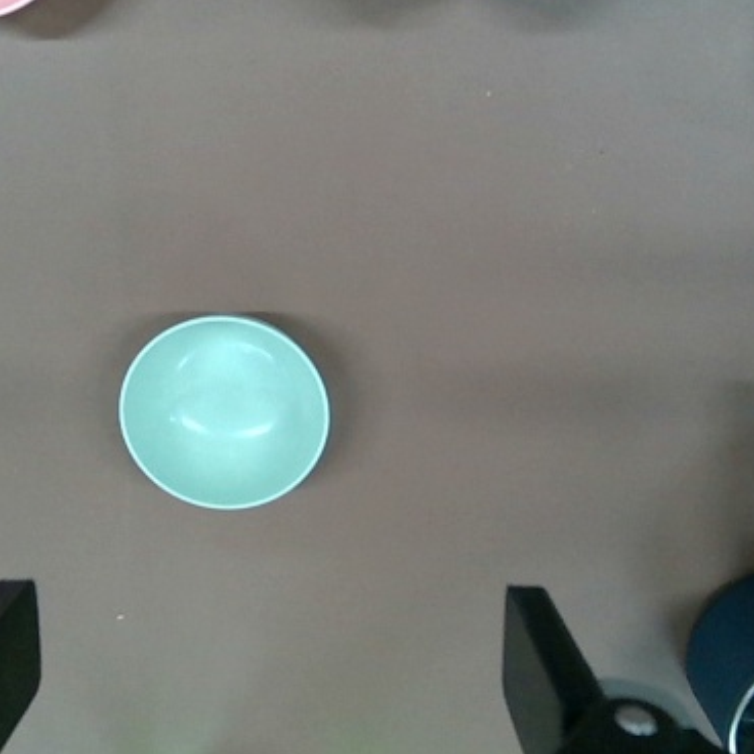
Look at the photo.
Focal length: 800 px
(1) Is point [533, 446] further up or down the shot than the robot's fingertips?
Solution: up
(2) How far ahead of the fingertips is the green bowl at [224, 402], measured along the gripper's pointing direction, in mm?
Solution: 394mm
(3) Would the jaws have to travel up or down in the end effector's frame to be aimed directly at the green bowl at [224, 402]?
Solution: down
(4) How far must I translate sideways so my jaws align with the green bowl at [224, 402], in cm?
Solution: 6.1cm to the left
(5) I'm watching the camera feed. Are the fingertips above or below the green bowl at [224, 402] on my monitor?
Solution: below
